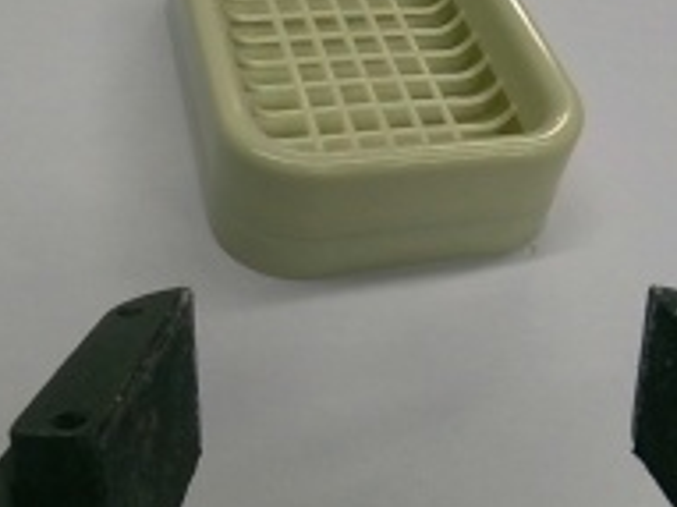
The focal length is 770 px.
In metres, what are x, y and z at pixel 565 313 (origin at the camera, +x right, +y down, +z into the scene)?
(0.053, 0.014, 0.181)

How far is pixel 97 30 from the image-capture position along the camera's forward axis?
22.6cm

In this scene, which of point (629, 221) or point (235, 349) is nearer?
point (235, 349)

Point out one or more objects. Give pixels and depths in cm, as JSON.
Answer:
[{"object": "soap dish", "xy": [366, 69], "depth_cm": 20.8}]

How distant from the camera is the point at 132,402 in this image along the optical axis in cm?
7.4

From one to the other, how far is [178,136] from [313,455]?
0.095 metres

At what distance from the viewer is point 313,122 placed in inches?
7.39

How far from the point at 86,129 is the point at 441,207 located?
95 millimetres

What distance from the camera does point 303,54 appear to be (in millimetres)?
208

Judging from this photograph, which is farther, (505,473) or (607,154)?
(607,154)

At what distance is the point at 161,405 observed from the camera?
0.271 feet

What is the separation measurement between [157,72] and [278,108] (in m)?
0.045

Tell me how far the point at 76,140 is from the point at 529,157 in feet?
0.369

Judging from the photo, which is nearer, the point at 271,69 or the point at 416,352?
the point at 416,352

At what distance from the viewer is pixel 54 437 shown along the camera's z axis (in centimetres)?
6.6

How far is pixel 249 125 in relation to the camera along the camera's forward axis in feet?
0.531

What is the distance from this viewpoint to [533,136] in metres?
0.171

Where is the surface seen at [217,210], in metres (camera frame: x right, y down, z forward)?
(-0.028, -0.010, 0.177)
